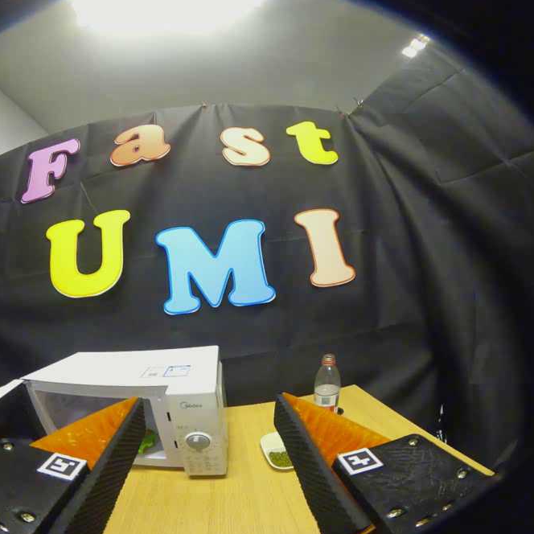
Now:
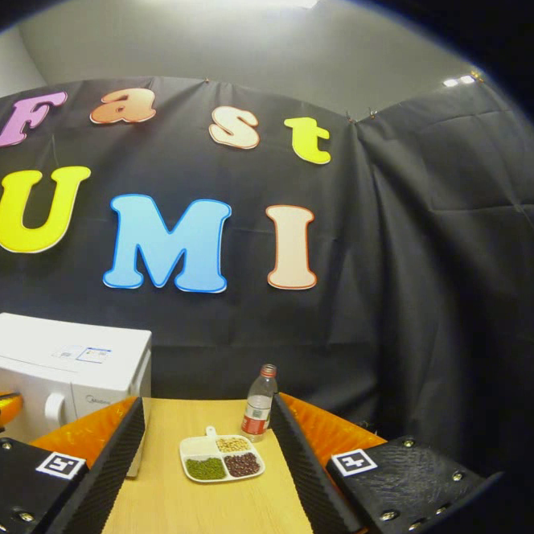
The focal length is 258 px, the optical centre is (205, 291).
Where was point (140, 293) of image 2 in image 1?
[200, 315]
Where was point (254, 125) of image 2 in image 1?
[261, 140]
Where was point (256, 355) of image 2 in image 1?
[315, 351]
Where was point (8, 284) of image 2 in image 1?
[75, 327]
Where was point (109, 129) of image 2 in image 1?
[133, 170]
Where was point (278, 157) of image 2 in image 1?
[291, 166]
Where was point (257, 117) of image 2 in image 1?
[261, 131]
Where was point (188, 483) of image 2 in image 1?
[275, 476]
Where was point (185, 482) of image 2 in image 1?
[272, 475]
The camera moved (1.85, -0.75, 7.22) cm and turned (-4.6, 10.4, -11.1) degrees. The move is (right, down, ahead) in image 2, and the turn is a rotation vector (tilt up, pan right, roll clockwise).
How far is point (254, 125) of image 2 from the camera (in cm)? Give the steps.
Match in image 1: (261, 140)
Lens distortion: too large to triangulate
Depth by eye ≈ 72.5 cm
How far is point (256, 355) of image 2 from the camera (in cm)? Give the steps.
Match in image 1: (315, 351)
Lens distortion: too large to triangulate
Depth by eye ≈ 73.1 cm
